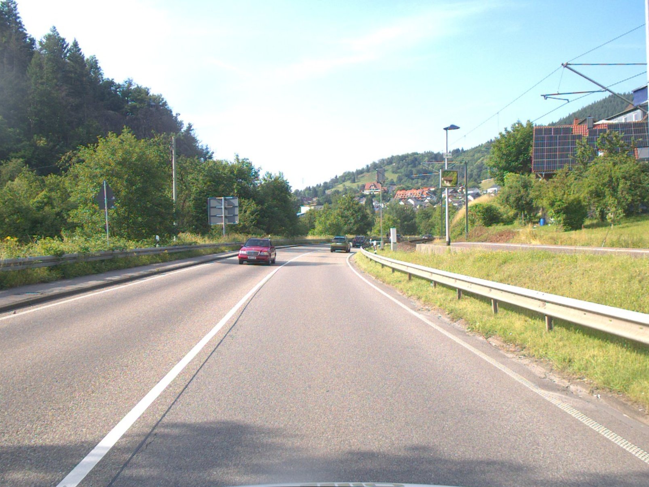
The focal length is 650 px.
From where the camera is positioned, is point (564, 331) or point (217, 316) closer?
point (564, 331)

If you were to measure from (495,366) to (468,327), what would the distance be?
3390 mm

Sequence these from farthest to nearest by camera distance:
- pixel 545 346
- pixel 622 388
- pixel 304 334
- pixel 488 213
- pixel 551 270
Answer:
pixel 488 213 → pixel 551 270 → pixel 304 334 → pixel 545 346 → pixel 622 388

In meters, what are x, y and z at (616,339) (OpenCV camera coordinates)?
(3.64, 1.13, 8.22)

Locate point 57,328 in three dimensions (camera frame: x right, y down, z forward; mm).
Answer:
(-4257, 1290, 10407)

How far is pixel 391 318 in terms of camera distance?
12601 millimetres

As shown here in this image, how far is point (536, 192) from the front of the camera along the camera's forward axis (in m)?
59.5

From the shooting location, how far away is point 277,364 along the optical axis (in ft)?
25.8

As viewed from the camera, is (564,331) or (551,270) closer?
(564,331)

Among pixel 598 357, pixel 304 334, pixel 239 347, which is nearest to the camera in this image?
pixel 598 357

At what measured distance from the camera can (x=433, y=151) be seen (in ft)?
84.9

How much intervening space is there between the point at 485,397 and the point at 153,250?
27486mm

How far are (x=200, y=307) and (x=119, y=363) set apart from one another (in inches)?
235

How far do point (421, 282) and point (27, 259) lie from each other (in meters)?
11.0

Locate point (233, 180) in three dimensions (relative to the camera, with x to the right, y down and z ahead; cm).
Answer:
(-985, -650, 7067)

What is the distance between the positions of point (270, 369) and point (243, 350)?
1.40 m

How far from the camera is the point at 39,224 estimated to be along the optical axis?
46855 millimetres

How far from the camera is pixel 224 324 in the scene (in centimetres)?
1137

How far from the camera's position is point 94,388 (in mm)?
6464

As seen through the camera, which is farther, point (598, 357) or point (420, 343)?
point (420, 343)

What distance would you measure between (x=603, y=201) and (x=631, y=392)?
48756 millimetres

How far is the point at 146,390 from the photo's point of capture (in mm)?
6371

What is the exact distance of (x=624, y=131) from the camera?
64758 mm
